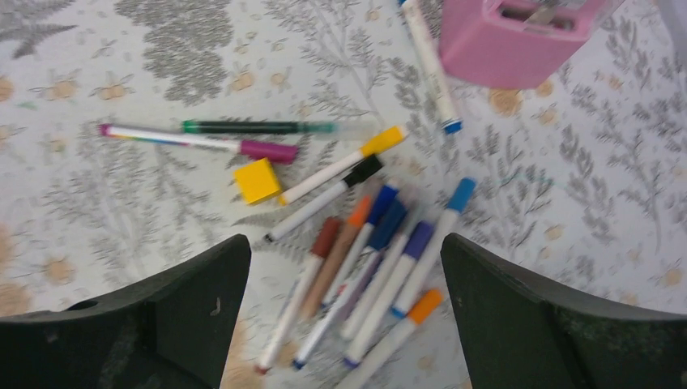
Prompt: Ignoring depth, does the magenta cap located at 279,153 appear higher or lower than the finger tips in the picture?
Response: higher

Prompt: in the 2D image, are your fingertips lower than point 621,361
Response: no

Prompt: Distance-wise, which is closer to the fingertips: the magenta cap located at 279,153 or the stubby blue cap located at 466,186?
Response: the magenta cap

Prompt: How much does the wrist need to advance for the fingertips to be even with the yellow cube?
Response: about 8.5cm

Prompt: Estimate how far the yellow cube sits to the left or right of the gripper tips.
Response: 6.2cm left

